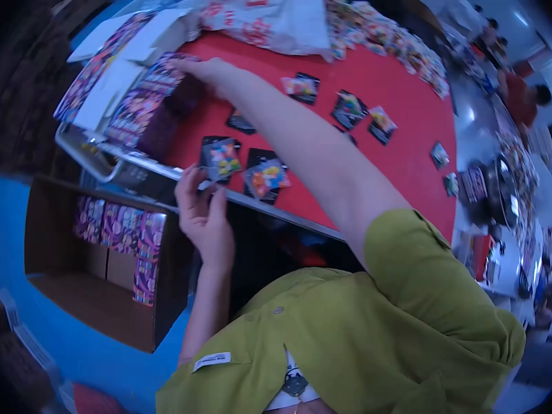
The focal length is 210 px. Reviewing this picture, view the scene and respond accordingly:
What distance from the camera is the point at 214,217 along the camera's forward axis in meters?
0.261

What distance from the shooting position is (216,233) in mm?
257

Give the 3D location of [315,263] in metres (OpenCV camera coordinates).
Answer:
(0.107, 0.155, 0.564)

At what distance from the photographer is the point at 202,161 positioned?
1.198 feet

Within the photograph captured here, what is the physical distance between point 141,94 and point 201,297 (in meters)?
0.340

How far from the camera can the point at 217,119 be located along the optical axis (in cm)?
37.7

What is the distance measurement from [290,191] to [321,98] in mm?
222

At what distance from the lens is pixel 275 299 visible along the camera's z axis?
25.3 cm

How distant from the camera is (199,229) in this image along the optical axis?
256 mm

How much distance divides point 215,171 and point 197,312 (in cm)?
24.0

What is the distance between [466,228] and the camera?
454 millimetres

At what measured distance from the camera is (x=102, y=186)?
0.618 m

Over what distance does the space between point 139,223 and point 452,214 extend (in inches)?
39.65

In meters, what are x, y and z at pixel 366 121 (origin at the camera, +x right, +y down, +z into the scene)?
(0.205, -0.196, 0.425)

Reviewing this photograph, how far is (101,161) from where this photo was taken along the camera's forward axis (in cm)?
50.8

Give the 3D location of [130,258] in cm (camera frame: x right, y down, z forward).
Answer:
(-52.5, 18.3, 62.1)
